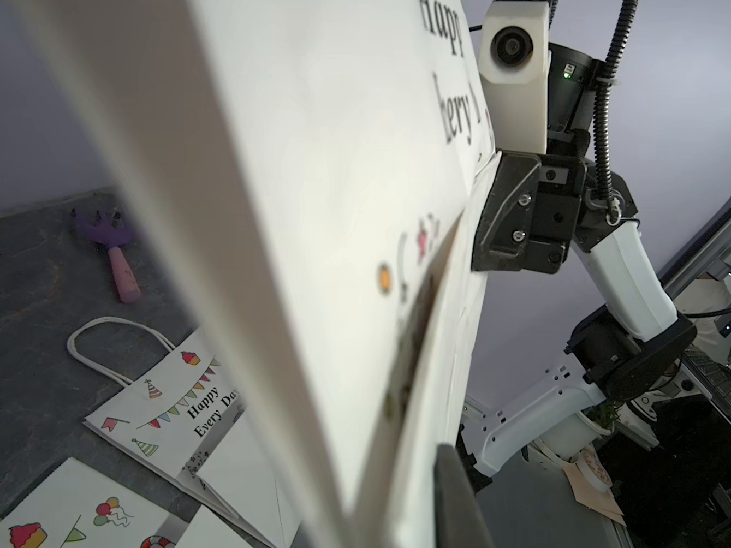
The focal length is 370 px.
I'd like to know which is nearer the camera: the spot at pixel (495,529) or the spot at pixel (570,518).
spot at pixel (495,529)
In the actual world, the spot at pixel (554,511) is how far from the spot at pixel (495,529)? Use inches. Round it. Number only.
8
Report the depth value at the spot at pixel (271,540). Use inches. Round it. Number only.
18
The spot at pixel (132,514): less than 10 inches from camera? (Y/N)
N
Give the 3D distance separating the spot at pixel (271,540) and the spot at pixel (663,96). Use inches. Round it. Number only.
33
The spot at pixel (554,511) is how far from the camera? Use inches. Round it. Number only.
28
Depth of the spot at pixel (663,96) from the viewer? Use inches. Round it. Number only.
22
